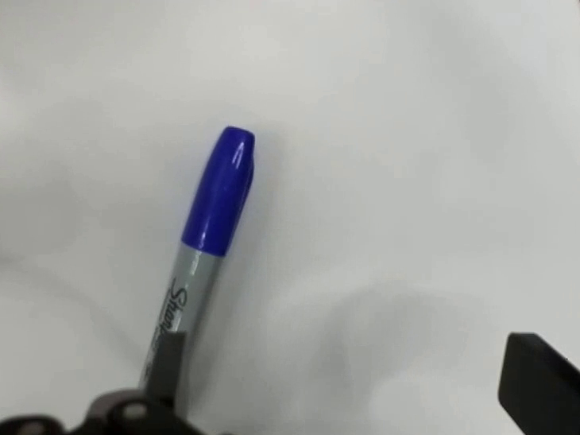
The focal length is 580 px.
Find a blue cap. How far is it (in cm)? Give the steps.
Location: (223, 189)
Edges: (201, 251), (244, 130)
Apparent span = √((244 - 201)² + (251 - 130)²) = 128 px
Physical span ≈ 4.9 cm
Depth = focal length × physical span / apparent span = 580 × 4.9 / 128 = 22.2 cm
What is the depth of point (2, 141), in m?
0.23
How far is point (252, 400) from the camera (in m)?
0.26
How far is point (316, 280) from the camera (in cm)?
25.5
